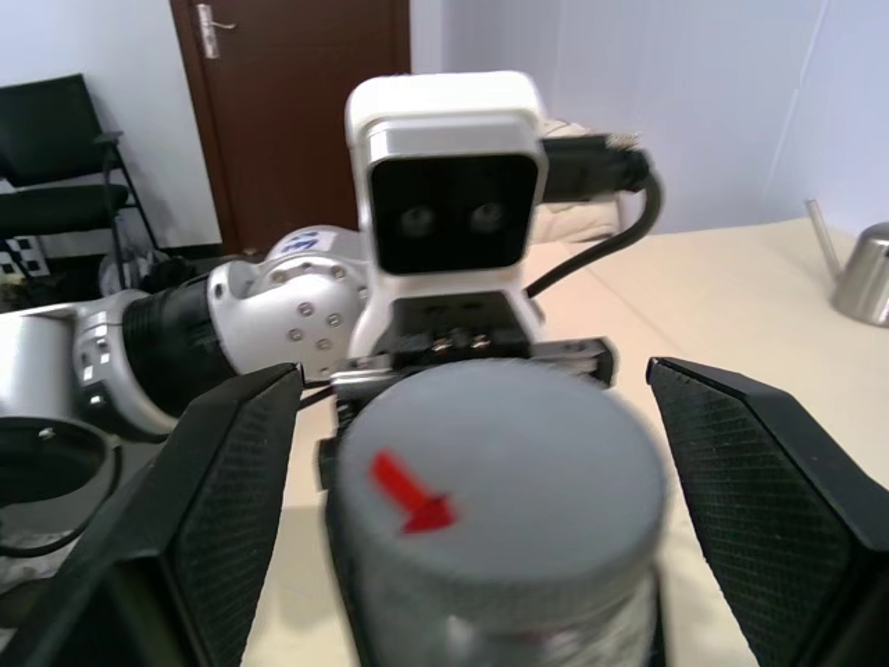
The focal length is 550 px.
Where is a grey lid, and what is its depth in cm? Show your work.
Position in the image: (547, 471)
Edges: (347, 437), (654, 545)
Size in the image = sqrt((654 - 347)^2 + (545 - 437)^2) = 325 px
Physical size: about 5.0 cm
Distance = focal length * physical size / size in the image = 550 * 5.0 / 325 = 8.5 cm
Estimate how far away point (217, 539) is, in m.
0.07
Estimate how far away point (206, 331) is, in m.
0.22
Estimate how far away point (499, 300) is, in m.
0.15
